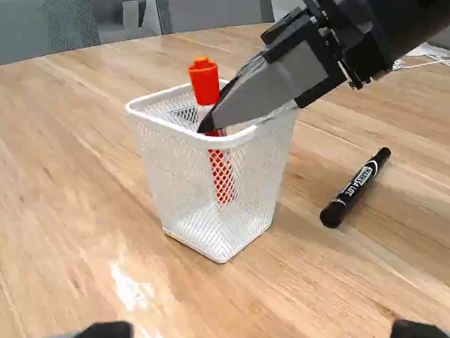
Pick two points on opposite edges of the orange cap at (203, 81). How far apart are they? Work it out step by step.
Physical size: about 3.0 cm
Edges: (201, 56), (206, 105)
Size in the image = sqrt((206 - 201)^2 + (105 - 56)^2) = 49 px
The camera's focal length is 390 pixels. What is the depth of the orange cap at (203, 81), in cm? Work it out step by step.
Distance from the camera = focal length * physical size / size in the image = 390 * 3.0 / 49 = 23.9 cm
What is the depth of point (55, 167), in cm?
41.2
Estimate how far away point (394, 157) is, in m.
0.47
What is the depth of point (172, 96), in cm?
29.6
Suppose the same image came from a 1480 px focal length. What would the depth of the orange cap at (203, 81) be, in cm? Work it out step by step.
Distance from the camera = focal length * physical size / size in the image = 1480 * 3.0 / 49 = 90.6 cm
